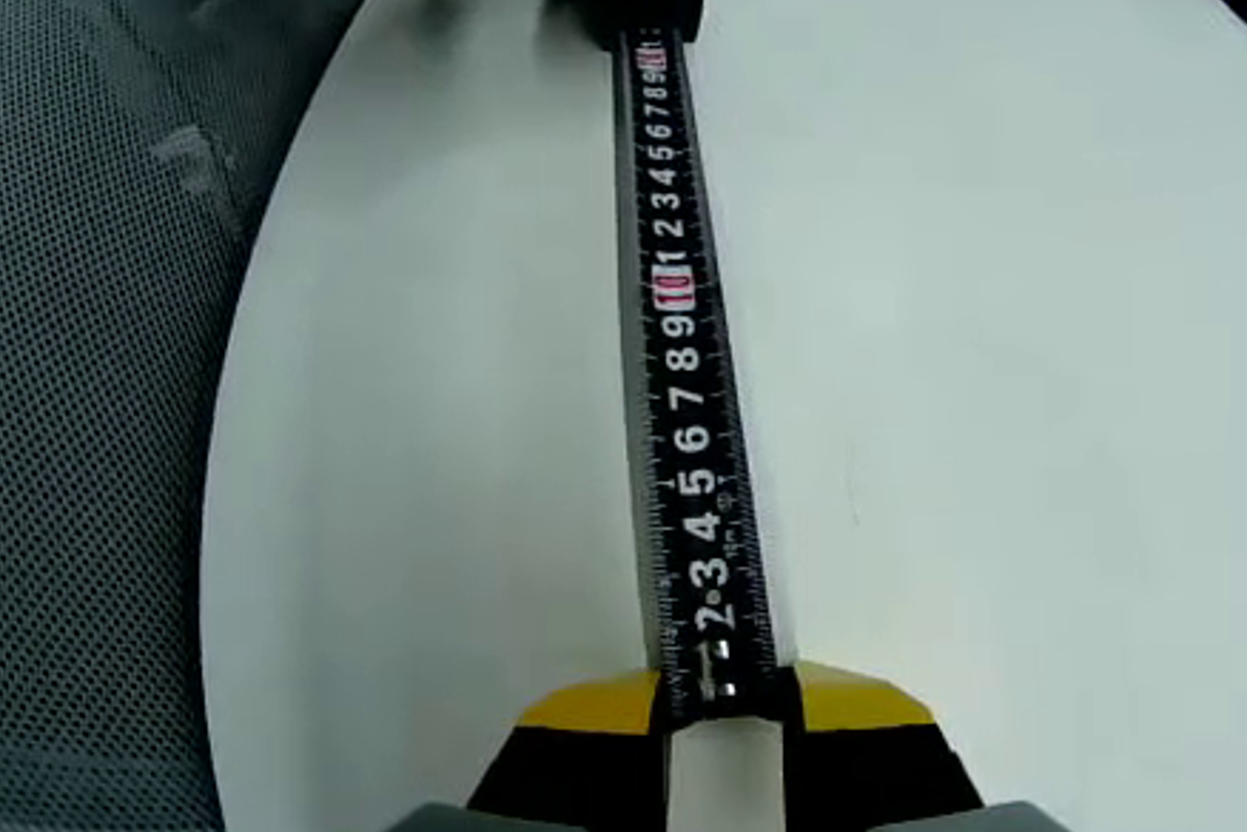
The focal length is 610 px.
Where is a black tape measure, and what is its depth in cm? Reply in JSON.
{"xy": [693, 482], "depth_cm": 13.2}
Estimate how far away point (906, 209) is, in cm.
17.3
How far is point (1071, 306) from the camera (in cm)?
15.9
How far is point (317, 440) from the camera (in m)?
0.149
